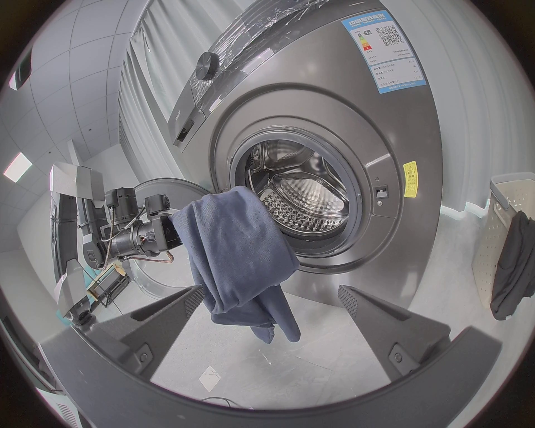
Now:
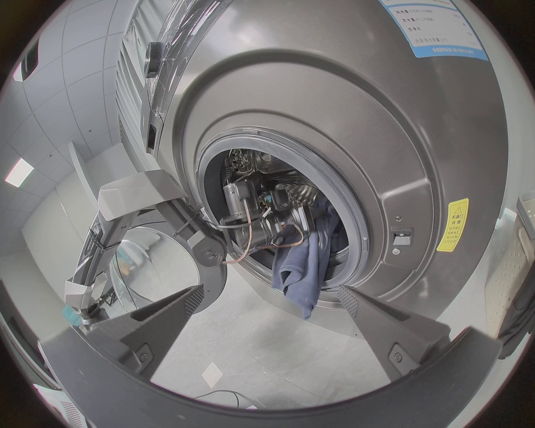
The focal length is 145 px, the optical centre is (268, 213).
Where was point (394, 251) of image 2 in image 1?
[379, 203]
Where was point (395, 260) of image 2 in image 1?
[381, 211]
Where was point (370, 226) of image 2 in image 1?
[360, 186]
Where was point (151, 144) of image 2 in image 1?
[182, 136]
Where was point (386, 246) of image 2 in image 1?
[373, 201]
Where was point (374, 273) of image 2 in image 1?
[368, 226]
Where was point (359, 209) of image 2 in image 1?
[352, 174]
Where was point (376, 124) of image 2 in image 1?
[358, 125]
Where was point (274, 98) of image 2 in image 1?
[303, 110]
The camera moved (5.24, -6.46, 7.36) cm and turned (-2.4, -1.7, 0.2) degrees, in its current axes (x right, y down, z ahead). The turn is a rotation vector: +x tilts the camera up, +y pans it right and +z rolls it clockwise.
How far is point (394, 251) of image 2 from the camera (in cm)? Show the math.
Same point in image 1: (379, 203)
Lens distortion: too large to triangulate
Depth by eye ≈ 11.7 cm
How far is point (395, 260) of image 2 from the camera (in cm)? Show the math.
Same point in image 1: (381, 211)
Lens distortion: too large to triangulate
Depth by eye ≈ 12.1 cm
